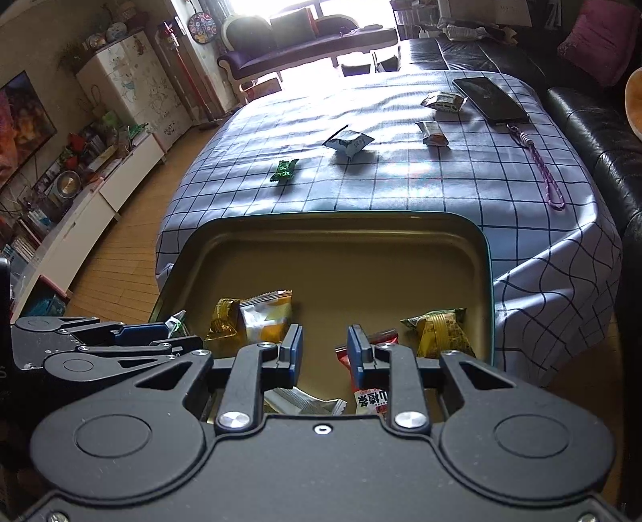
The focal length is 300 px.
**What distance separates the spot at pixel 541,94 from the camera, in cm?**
91.9 cm

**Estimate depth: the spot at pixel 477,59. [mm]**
1106 mm

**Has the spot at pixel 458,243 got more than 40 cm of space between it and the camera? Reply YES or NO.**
NO

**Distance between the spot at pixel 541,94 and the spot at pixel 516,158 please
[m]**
1.142 m

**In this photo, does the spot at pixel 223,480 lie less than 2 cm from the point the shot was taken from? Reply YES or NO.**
NO

